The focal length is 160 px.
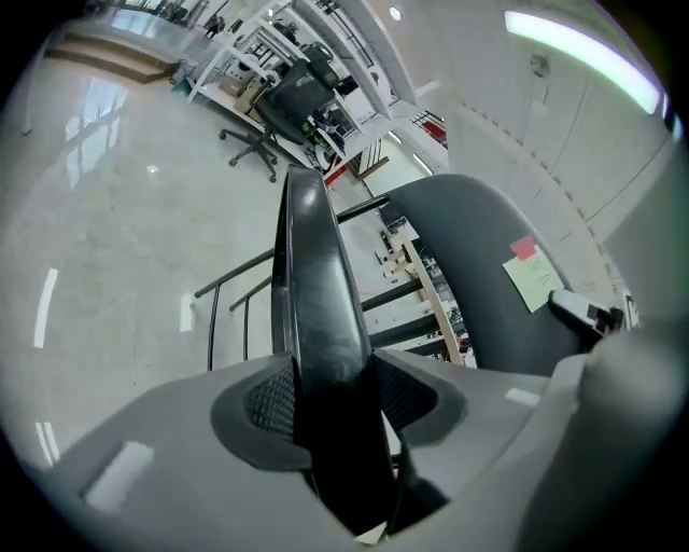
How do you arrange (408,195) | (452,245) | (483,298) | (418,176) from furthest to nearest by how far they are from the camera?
(418,176) → (408,195) → (452,245) → (483,298)

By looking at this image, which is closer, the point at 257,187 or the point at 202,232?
the point at 202,232

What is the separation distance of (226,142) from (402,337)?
1.943 m

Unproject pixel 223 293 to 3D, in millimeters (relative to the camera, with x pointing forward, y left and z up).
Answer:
(648, 523, -92)

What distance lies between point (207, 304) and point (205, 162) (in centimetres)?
99.2

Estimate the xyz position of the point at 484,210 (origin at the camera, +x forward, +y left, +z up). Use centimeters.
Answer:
(20.3, -23.9, 10.3)

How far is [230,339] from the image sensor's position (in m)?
0.591

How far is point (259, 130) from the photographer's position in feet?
4.846

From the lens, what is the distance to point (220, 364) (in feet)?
1.665

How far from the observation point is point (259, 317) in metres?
0.749

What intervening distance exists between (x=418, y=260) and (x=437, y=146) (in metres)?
5.426

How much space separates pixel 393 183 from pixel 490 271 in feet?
20.347

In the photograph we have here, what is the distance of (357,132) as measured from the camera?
2.044m

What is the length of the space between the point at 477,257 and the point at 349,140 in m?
2.796

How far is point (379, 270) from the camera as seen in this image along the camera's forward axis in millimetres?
3014

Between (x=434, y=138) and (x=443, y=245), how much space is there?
6117mm

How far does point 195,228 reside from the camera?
25.03 inches

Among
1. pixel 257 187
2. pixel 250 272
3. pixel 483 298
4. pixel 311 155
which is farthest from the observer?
pixel 311 155

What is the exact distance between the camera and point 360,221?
3.495 m

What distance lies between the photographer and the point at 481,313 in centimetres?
17.9

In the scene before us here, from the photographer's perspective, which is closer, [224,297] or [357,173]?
[224,297]

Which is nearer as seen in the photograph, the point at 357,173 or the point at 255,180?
the point at 255,180

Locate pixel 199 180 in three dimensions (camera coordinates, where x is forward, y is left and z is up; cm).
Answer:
(72.7, 84.4, 56.7)
